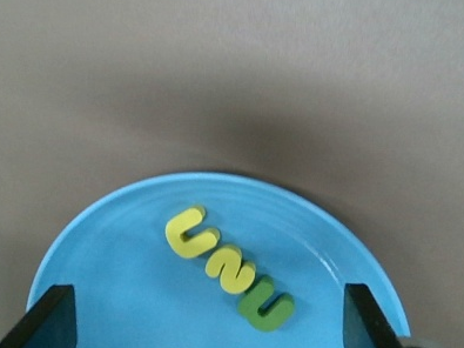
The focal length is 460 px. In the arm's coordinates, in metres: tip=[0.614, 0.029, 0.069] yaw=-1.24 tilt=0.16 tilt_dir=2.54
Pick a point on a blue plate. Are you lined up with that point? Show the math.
Blue plate: at (161, 333)
Going straight down, the gripper lands at: (236, 220)
Offset right in the image ~ -0.043 m
Offset up in the image ~ -0.068 m
Image right, in the arm's axes = (cos(yaw), sin(yaw)) = (cos(-1.24), sin(-1.24)) = (0.325, -0.946)
Image up, in the arm's axes = (-sin(yaw), cos(yaw)) = (0.946, 0.325)
Move = offset right * image right + offset up * image up = -0.043 * (0.325, -0.946) + (-0.068) * (0.946, 0.325) = (-0.078, 0.019) m
Goal = tip + move = (0.614, 0.029) + (-0.078, 0.019) = (0.536, 0.048) m
Length of the move = sqrt((-0.078)**2 + 0.019**2) = 0.080 m
Lined up (within 0.02 m)? 0.080 >= 0.02, so no
